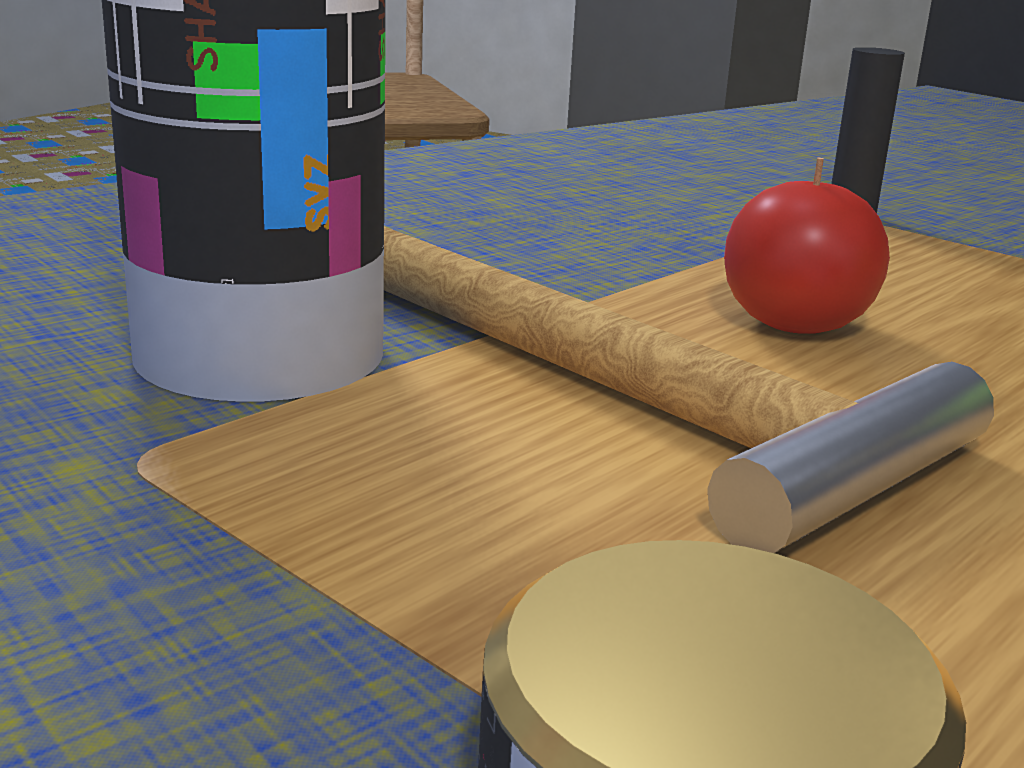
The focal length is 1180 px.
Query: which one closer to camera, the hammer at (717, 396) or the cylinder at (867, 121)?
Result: hammer
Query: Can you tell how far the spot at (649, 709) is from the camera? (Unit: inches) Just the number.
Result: 7.7
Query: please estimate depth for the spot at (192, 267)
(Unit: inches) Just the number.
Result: 14.4
